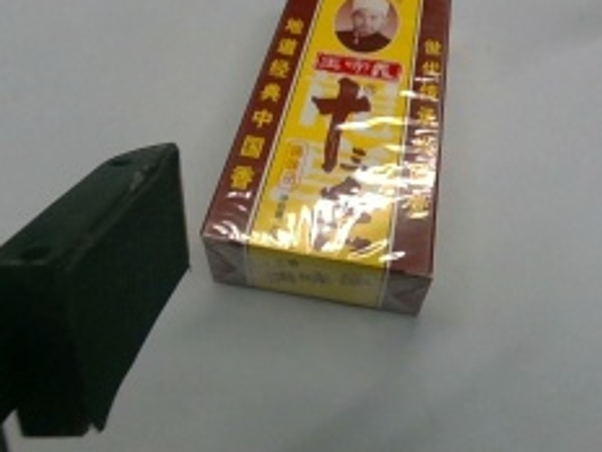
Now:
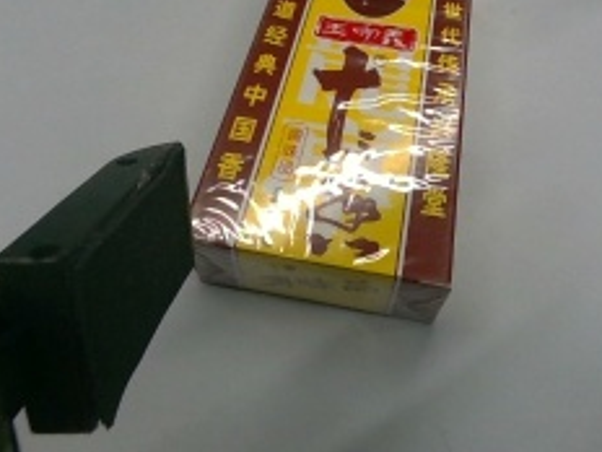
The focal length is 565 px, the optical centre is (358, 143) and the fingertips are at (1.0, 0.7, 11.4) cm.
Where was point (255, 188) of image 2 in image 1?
[263, 196]
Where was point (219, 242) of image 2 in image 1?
[233, 241]
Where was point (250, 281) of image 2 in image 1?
[258, 278]
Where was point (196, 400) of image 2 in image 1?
[201, 389]
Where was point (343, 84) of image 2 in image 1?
[338, 109]
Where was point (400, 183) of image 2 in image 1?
[389, 190]
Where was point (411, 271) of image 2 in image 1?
[398, 264]
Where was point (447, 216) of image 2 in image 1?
[429, 218]
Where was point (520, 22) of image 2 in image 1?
[494, 57]
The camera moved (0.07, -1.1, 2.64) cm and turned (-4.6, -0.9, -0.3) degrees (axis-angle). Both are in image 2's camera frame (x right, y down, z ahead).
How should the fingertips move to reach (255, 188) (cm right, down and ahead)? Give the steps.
Same point in image 1: (263, 196)
Lens distortion: small
With the camera's turn undone = (263, 196) rotated by (4.6, 0.9, 0.3) degrees = (272, 150)
Shift in y = 150 - 188 = -38 px
Pixels from centre = 150 - 143 = 7 px
Depth = (focal length * move down - pixels from centre * move ahead) / shift = (565 * (-1.1) - 7 * 2.64) / (-38) = (-621.5 - 18.48) / (-38) = -639.98 / (-38) = 16.8 cm
Right of the camera = (x - centre x) * depth / focal length = (255 - 358) * 16.8 / 565 = -3.1 cm
Down from the camera = (y - centre y) * depth / focal length = (188 - 143) * 16.8 / 565 = 1.3 cm
Offset = (right, down, depth) - fingertips = (-3.1, 1.3, 16.8) - (1.0, 0.7, 11.4) = (-4.1, 0.6, 5.4) cm
Would closing now pinch that exact spot? no
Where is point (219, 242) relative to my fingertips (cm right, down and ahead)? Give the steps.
Same point in image 1: (233, 241)
Lens distortion: small
With the camera's turn undone = (233, 241) rotated by (4.6, 0.9, 0.3) degrees = (243, 194)
Shift in y = 194 - 242 = -48 px
Pixels from centre = 194 - 143 = 51 px
Depth = (focal length * move down - pixels from centre * move ahead) / shift = (565 * (-1.1) - 51 * 2.64) / (-48) = (-621.5 - 134.64) / (-48) = -756.14 / (-48) = 15.8 cm
Right of the camera = (x - centre x) * depth / focal length = (219 - 358) * 15.8 / 565 = -3.9 cm
Down from the camera = (y - centre y) * depth / focal length = (242 - 143) * 15.8 / 565 = 2.8 cm
Offset = (right, down, depth) - fingertips = (-3.9, 2.8, 15.8) - (1.0, 0.7, 11.4) = (-4.9, 2.1, 4.4) cm
Would closing now pinch that exact spot? no
